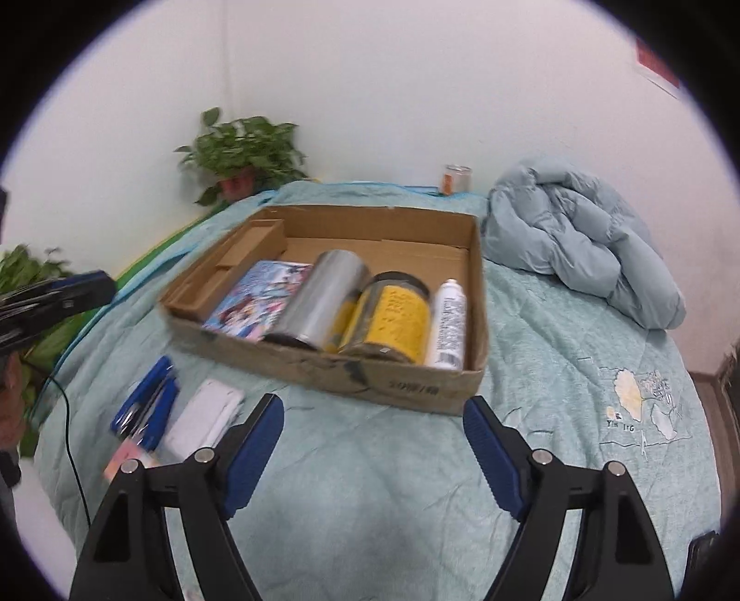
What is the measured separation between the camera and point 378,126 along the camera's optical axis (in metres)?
0.805

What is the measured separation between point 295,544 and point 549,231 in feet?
1.918

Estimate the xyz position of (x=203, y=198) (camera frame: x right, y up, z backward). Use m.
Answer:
(-0.665, 0.477, -0.902)

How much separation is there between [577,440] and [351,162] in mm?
1028

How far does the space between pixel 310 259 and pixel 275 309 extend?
193mm

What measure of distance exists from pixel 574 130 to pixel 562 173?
50.5 cm

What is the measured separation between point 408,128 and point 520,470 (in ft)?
3.271

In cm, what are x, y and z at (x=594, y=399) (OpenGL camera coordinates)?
(27.4, -9.9, -26.3)

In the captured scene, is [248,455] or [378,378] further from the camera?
[378,378]

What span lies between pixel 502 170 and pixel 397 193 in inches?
15.03

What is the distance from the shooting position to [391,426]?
0.279m

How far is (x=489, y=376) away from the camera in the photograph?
12.21 inches

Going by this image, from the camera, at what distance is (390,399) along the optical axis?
0.948ft

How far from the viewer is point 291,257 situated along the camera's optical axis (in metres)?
0.543

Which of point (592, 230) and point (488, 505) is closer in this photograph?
point (488, 505)

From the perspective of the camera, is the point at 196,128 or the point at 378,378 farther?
the point at 196,128

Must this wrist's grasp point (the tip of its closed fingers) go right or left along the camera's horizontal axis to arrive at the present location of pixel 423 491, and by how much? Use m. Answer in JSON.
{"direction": "right", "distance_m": 0.045}

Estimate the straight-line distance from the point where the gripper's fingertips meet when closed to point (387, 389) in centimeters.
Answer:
15.1

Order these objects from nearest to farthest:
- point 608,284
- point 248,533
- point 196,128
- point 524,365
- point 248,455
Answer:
point 248,455, point 248,533, point 524,365, point 608,284, point 196,128

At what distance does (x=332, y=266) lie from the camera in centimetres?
34.5

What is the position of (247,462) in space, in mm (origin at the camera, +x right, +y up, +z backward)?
(-38, -43, -72)

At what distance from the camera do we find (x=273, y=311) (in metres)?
0.367

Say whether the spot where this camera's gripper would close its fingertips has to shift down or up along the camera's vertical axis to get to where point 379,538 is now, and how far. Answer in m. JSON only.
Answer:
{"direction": "down", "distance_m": 0.153}

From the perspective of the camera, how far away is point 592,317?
37.9cm

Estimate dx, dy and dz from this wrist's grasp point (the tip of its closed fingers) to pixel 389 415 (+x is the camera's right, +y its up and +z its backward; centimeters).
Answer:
(1.6, -6.5, -16.1)

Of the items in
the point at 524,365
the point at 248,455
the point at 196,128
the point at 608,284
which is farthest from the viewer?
the point at 196,128

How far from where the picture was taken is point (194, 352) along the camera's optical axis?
35.8 cm
